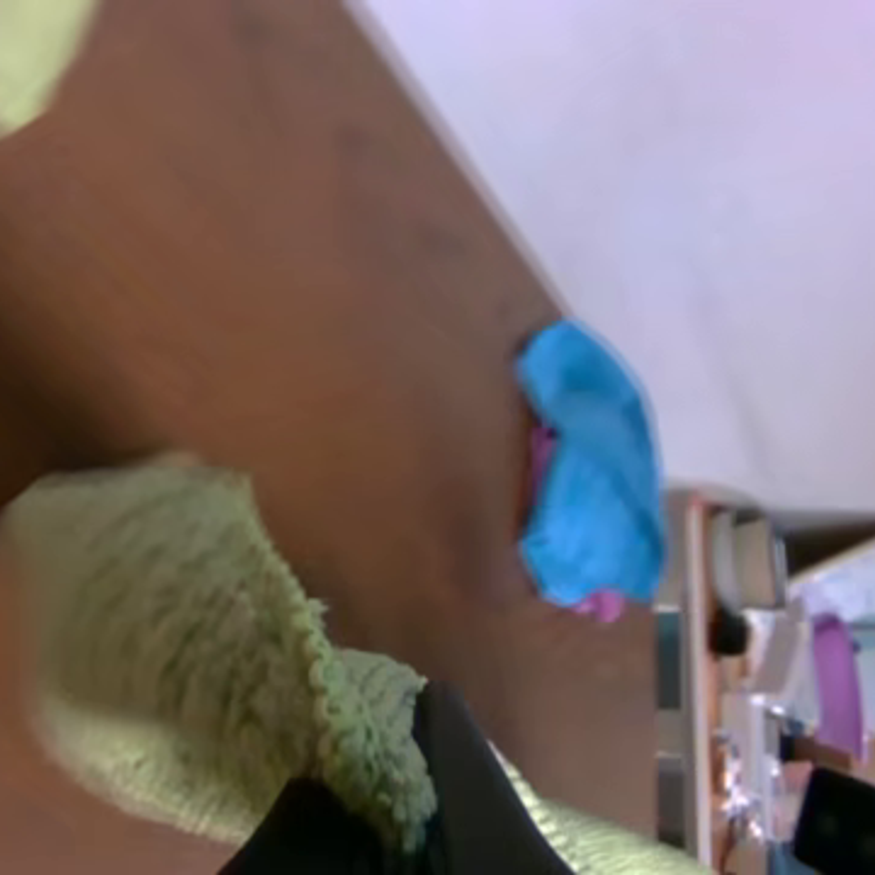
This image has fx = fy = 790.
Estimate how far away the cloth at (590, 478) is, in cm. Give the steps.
True span ≈ 24.3 cm
Endpoints: (587, 333), (594, 593)
Apparent span = √((594 - 587)² + (593 - 333)²) = 260 px
Depth = focal length · true span / apparent span = 790 · 24.3 / 260 = 73.8 cm
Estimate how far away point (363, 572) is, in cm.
44.6
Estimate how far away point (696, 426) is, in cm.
114.7
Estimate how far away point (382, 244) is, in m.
0.498
